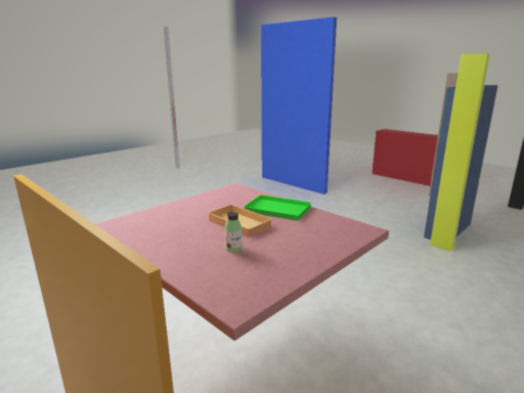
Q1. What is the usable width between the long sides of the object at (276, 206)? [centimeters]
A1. 14.0

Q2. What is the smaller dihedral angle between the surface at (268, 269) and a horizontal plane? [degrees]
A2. 0

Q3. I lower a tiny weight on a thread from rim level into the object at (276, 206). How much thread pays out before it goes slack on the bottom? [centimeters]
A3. 1.8

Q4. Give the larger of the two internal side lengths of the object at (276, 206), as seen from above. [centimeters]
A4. 20.7

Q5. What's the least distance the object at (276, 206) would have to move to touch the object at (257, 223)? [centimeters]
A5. 3.2

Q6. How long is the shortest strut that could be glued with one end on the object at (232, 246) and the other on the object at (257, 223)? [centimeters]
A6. 6.4

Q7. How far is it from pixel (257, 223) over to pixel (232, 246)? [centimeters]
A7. 21.1

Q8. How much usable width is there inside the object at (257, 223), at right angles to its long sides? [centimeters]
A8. 10.3

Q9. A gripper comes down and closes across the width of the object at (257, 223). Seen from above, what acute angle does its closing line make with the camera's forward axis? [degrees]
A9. 44

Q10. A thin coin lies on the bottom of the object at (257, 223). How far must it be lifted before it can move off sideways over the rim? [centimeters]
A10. 2.6

